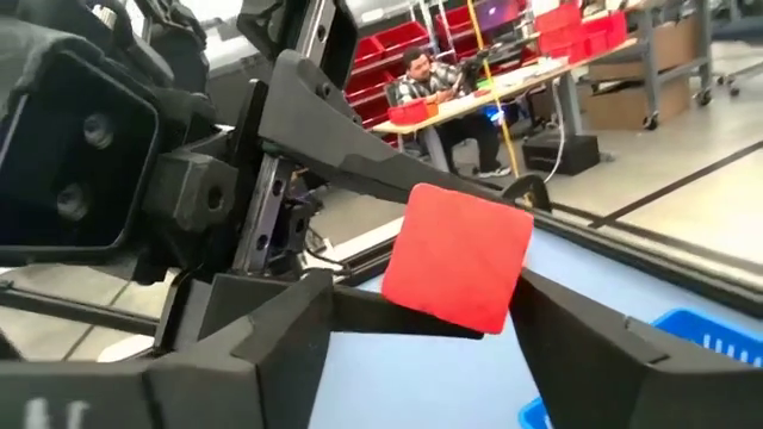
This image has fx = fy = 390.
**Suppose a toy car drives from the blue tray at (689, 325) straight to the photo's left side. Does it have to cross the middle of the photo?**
yes

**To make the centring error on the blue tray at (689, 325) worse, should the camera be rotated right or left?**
left

